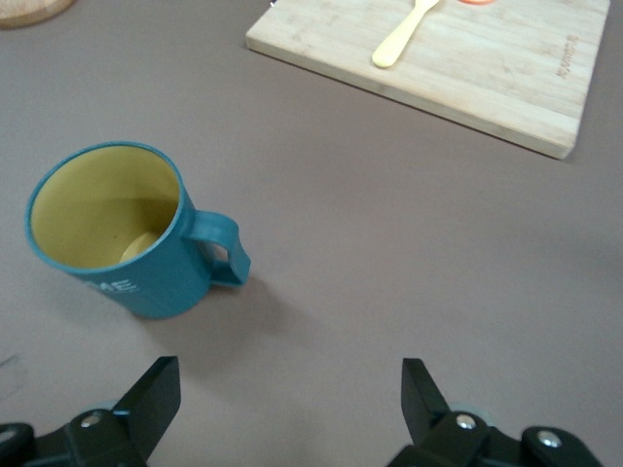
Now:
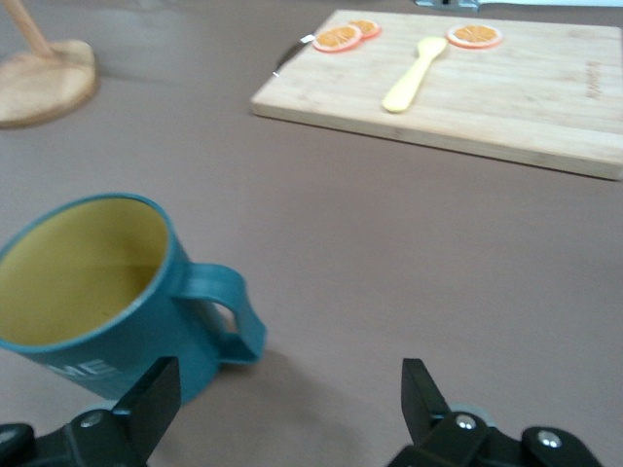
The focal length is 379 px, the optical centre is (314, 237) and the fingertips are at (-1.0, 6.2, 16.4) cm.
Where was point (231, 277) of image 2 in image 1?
[228, 225]
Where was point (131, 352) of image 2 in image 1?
[149, 276]
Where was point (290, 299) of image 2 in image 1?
[271, 236]
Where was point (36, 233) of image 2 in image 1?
[62, 171]
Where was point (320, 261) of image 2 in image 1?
[300, 205]
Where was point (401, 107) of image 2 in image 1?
[388, 63]
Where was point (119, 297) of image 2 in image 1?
[126, 223]
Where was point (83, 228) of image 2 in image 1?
[99, 168]
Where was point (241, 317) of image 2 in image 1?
[233, 254]
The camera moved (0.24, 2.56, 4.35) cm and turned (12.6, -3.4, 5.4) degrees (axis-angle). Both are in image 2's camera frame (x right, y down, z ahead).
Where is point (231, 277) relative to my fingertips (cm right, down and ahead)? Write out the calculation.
Same point in image 1: (228, 225)
Lens distortion: small
With the camera's turn undone = (228, 225) rotated by (-12.6, 3.4, -5.4) degrees = (253, 316)
Disparity in y = 316 - 277 = 39 px
Pixels from centre = 316 - 237 = 79 px
Depth = (focal length * move down - pixels from centre * move ahead) / disparity = (379 * 2.56 - 79 * 4.35) / 39 = (970.24 - 343.65) / 39 = 626.59 / 39 = 16.1 cm
Right of the camera = (x - centre x) * depth / focal length = (231 - 314) * 16.1 / 379 = -3.5 cm
Down from the camera = (y - centre y) * depth / focal length = (277 - 237) * 16.1 / 379 = 1.7 cm
From the fingertips = (right, down, depth) - fingertips = (-3.5, 1.7, 16.1) - (-1.0, 6.2, 16.4) = (-2.5, -4.5, -0.3) cm
Would the fingertips close on that exact spot? no
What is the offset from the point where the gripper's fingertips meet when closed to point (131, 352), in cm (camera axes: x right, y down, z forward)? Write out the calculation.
Same point in image 1: (149, 276)
Lens distortion: small
With the camera's turn undone = (149, 276) rotated by (-12.6, 3.4, -5.4) degrees = (176, 377)
Disparity in x = 176 - 131 = 45 px
Pixels from centre = 176 - 314 = -138 px
Depth = (focal length * move right - pixels from centre * move ahead) / disparity = (379 * 0.24 - (-138) * 4.35) / 45 = (90.96 - (-600.3)) / 45 = 691.26 / 45 = 15.4 cm
Right of the camera = (x - centre x) * depth / focal length = (131 - 314) * 15.4 / 379 = -7.4 cm
Down from the camera = (y - centre y) * depth / focal length = (352 - 237) * 15.4 / 379 = 4.7 cm
From the fingertips = (right, down, depth) - fingertips = (-7.4, 4.7, 15.4) - (-1.0, 6.2, 16.4) = (-6.4, -1.5, -1.0) cm
Would the fingertips close on that exact spot? no
